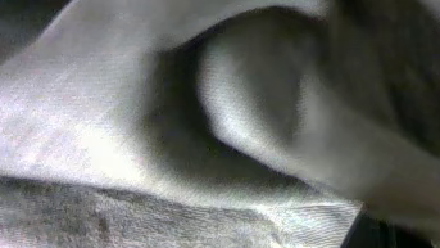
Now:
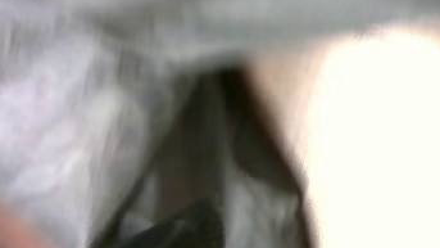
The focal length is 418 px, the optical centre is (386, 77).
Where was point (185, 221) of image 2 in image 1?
on the gripper
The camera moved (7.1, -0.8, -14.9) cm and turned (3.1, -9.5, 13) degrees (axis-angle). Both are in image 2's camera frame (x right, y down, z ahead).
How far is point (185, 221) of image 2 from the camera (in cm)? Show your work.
Match in image 1: it moves with the camera, so can't triangulate
Estimated depth ~ 7.8 cm
